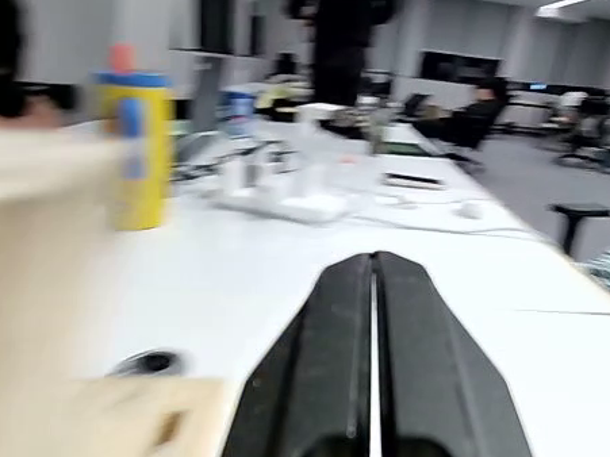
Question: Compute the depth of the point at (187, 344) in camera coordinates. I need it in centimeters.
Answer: 39.4 centimeters.

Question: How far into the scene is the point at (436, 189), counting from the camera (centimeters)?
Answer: 104.3 centimeters.

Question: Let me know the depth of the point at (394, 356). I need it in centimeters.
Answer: 6.0 centimeters.

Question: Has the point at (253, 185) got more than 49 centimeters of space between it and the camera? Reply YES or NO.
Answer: YES.

